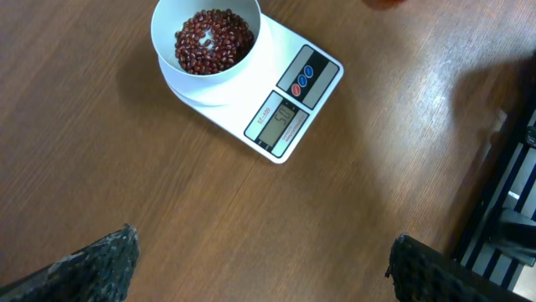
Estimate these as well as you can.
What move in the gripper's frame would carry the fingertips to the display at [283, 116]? 1.9 centimetres right, 3.8 centimetres down, 25.2 centimetres forward
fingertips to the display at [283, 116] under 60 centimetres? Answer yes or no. yes
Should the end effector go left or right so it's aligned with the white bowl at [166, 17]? left
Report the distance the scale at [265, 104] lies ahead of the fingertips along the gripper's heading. 25.8 centimetres
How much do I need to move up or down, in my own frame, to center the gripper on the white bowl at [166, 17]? 7.4 centimetres up
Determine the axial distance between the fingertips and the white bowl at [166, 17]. 27.1 centimetres
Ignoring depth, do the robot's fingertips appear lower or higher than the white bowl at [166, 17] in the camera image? lower
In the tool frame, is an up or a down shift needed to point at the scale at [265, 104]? down
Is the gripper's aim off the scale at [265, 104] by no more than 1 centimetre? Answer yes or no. no
